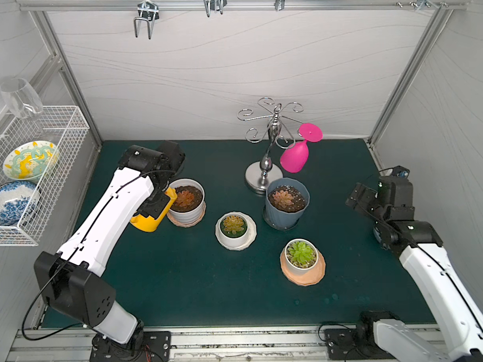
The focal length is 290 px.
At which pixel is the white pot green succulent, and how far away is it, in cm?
(301, 255), 80.5 cm
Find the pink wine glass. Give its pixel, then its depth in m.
(295, 158), 0.965 m
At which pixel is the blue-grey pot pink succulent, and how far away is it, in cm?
(287, 198), 93.1 cm
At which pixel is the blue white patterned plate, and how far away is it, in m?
(9, 204), 0.644 m
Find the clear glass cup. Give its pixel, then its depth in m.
(16, 91), 0.643 m
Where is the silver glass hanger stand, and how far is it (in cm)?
(263, 176), 109.4 cm
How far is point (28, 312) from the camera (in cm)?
39.0
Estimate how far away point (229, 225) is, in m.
0.894
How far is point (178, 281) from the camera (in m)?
0.861
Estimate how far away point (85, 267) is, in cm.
42.2
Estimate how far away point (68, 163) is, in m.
0.719
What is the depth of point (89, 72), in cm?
101.1
